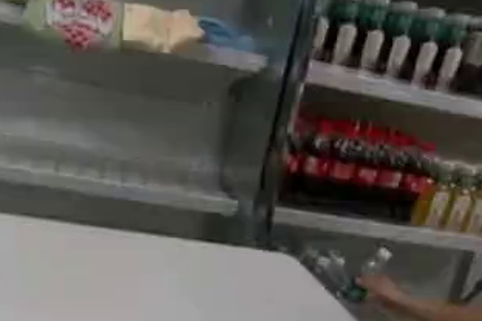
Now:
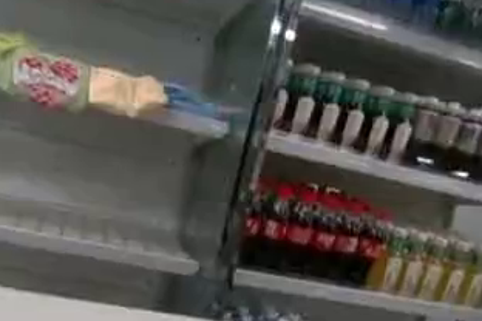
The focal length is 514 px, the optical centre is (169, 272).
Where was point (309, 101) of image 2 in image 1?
[351, 28]
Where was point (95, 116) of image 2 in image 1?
[130, 55]
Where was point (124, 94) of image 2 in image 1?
[158, 31]
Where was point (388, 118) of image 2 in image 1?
[437, 42]
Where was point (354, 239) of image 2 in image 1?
[398, 174]
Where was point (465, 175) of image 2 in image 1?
out of view
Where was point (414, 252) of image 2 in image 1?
[462, 186]
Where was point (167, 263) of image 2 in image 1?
[206, 203]
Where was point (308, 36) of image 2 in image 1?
out of view
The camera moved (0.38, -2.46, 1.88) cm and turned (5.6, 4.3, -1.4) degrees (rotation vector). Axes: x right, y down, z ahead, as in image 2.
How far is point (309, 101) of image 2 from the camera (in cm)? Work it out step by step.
Match in image 1: (351, 28)
Lens distortion: small
Without the rotation = (351, 28) rotated by (-5.6, -4.3, 1.4) degrees = (307, 95)
Parallax in y = 95 - 101 = -6 px, too small to triangulate
Depth ≈ 132.6 cm
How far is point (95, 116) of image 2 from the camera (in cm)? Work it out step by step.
Match in image 1: (130, 55)
Lens distortion: small
Without the rotation = (130, 55) rotated by (-5.6, -4.3, 1.4) degrees = (98, 109)
Parallax in y = 109 - 116 = -7 px, too small to triangulate
Depth ≈ 155.9 cm
